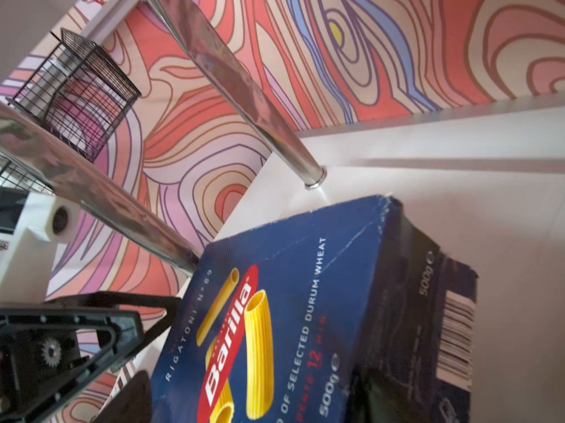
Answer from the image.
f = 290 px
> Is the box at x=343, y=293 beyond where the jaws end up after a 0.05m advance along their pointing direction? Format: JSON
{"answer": false}
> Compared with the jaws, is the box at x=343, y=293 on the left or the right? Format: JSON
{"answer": "right"}
